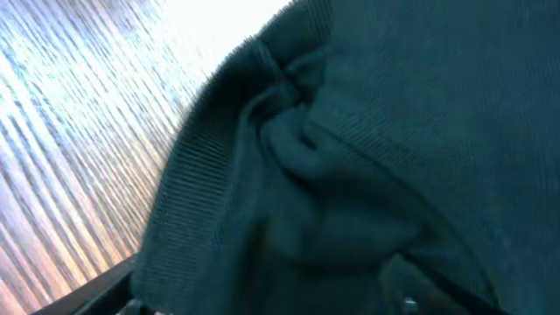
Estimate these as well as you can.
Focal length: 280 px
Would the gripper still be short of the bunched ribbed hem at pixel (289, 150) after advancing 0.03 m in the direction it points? no
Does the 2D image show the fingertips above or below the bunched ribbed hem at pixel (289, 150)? below
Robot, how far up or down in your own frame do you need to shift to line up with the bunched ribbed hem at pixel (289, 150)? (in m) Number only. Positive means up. +0.033
